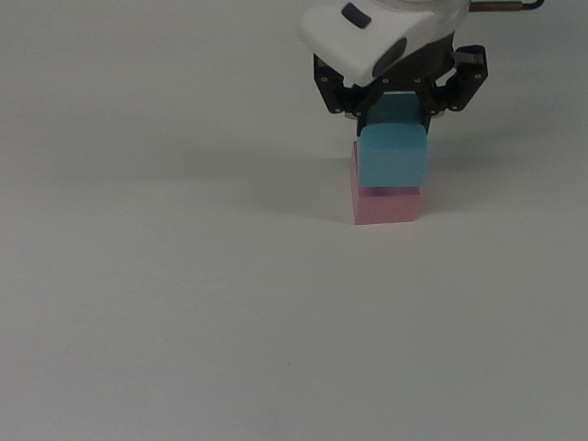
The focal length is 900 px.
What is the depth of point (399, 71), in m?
0.667
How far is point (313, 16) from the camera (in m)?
0.605
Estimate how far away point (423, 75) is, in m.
0.676
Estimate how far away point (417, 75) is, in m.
0.673
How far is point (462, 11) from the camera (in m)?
0.619
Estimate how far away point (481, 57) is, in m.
0.718
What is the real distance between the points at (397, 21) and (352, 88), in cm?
17.7
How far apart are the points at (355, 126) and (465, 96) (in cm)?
10.4
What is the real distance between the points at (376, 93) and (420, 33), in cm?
12.9
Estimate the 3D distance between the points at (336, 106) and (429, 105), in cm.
7.8
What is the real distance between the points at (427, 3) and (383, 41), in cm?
3.7
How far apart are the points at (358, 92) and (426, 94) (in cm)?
6.3
